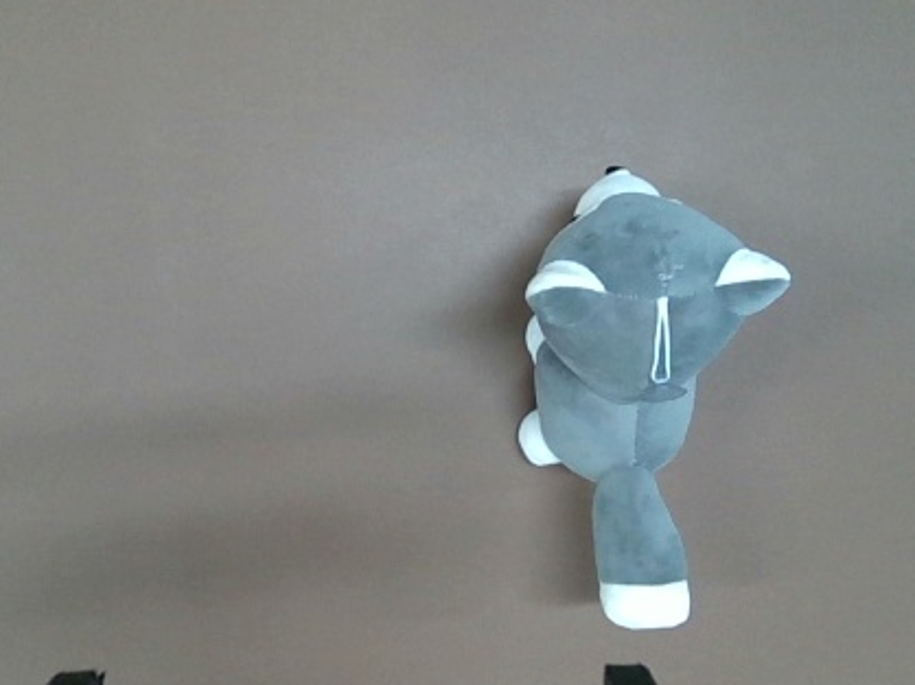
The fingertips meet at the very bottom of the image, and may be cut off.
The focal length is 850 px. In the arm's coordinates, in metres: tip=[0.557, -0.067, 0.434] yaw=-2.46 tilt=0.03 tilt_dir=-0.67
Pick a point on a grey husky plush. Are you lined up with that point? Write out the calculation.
Grey husky plush: pixel (646, 357)
Going straight down, the gripper lands at: (394, 404)
Offset right in the image ≈ 0.139 m
Offset up in the image ≈ 0.040 m
Image right, in the arm's axes = (cos(yaw), sin(yaw)) = (cos(-2.46), sin(-2.46)) = (-0.777, -0.630)
Image up, in the arm's axes = (-sin(yaw), cos(yaw)) = (0.630, -0.777)
Move = offset right × image right + offset up × image up = 0.139 × (-0.777, -0.630) + 0.040 × (0.630, -0.777) = (-0.083, -0.119) m
New position = tip + move = (0.557, -0.067) + (-0.083, -0.119) = (0.474, -0.186) m
Length of the move = √((-0.083)² + (-0.119)²) = 0.145 m
Lined up (within 0.02 m)? 0.145 ≥ 0.02, so no
